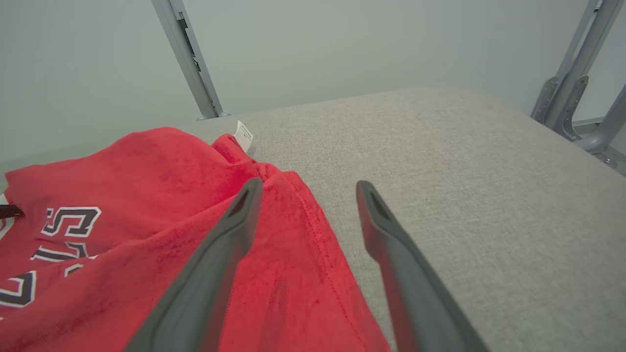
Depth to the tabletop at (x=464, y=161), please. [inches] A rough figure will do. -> Roughly 9 inches
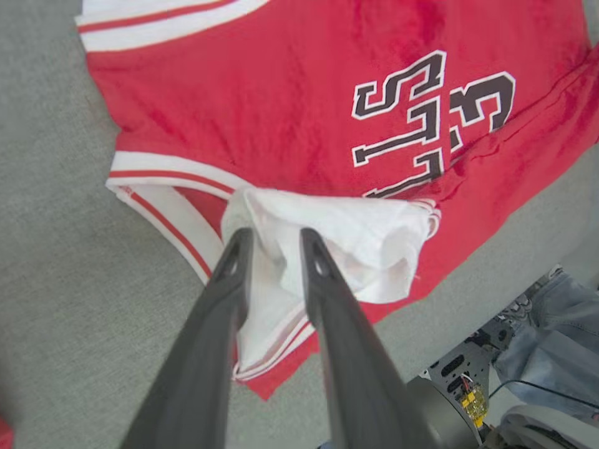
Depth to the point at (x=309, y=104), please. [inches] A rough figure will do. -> Roughly 7 inches
